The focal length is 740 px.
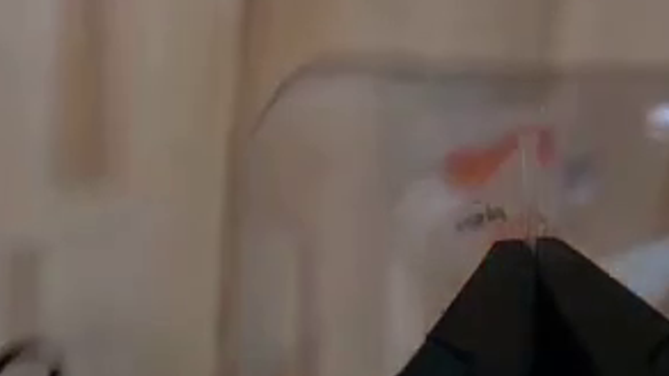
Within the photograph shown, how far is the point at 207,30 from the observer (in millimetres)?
336

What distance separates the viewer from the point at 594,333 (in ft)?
0.238

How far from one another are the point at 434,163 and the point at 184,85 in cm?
11.9

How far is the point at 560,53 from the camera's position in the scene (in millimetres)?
284

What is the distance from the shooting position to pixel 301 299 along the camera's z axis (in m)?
0.333

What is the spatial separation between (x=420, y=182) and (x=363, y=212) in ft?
0.095

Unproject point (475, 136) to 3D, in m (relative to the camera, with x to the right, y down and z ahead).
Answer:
(0.058, -0.021, 0.297)

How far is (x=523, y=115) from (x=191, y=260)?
6.40 inches

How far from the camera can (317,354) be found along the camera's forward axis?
1.090 ft

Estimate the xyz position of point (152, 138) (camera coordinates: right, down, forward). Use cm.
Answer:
(-8.1, -2.3, 35.1)

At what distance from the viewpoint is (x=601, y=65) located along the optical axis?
279 mm

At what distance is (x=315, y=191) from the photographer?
0.326 m

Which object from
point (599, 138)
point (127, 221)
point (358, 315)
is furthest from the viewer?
point (127, 221)

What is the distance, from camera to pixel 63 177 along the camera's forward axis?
36.8 cm

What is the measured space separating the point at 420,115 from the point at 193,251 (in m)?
0.121

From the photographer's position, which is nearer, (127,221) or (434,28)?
(434,28)

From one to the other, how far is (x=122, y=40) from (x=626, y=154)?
228mm

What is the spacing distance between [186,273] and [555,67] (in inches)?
7.37

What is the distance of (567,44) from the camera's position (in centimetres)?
28.3

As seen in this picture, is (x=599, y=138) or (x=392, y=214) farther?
(x=392, y=214)

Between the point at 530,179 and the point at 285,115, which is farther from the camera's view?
the point at 285,115

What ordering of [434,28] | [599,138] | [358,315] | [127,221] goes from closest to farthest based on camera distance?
[599,138] → [434,28] → [358,315] → [127,221]

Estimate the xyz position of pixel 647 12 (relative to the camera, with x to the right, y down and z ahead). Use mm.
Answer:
(121, -68, 271)
